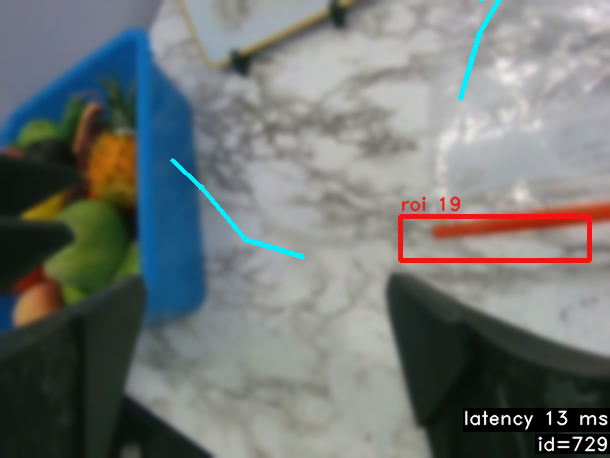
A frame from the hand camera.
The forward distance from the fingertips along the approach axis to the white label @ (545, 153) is 20.5 centimeters.
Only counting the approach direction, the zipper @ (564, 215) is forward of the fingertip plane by 14.5 centimeters.
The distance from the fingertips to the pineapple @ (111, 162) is 39.5 centimeters.
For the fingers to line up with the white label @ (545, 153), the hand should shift 24.3 centimeters to the right.
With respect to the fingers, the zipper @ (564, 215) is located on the right.
